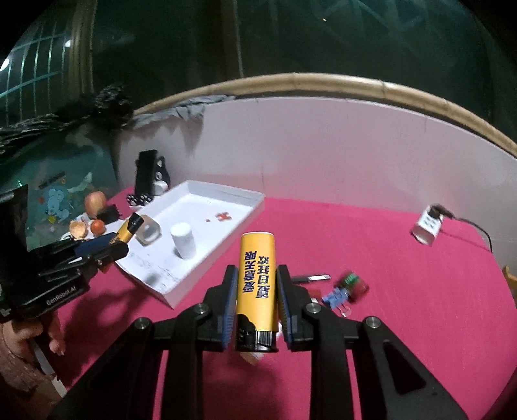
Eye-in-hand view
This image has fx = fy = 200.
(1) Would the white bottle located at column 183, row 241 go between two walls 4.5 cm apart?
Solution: yes
